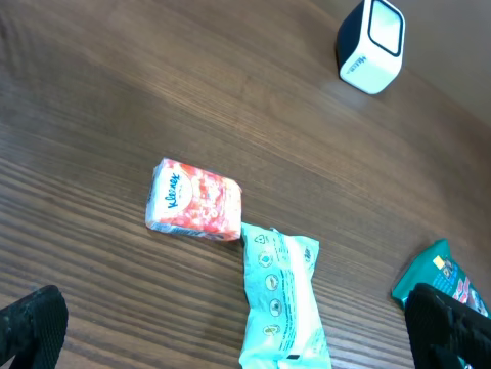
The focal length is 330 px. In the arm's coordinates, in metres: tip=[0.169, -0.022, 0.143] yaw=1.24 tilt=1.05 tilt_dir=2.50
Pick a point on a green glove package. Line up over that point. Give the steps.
Green glove package: at (434, 270)
Going straight down, the gripper lands at: (120, 341)
Error right in the picture ≈ 0.341 m
Error up in the picture ≈ 0.090 m
Picture right, in the arm's axes = (cos(yaw), sin(yaw)) = (cos(1.24), sin(1.24)) = (0.325, 0.946)
Picture up, in the arm's axes = (-sin(yaw), cos(yaw)) = (-0.946, 0.325)
Move = error right × picture right + error up × picture up = 0.341 × (0.325, 0.946) + 0.090 × (-0.946, 0.325) = (0.026, 0.352) m
Goal = tip + move = (0.169, -0.022) + (0.026, 0.352) = (0.195, 0.330) m
Length of the move = √(0.026² + 0.352²) = 0.353 m
Lined up already (within 0.02 m)? 0.353 ≥ 0.02, so no
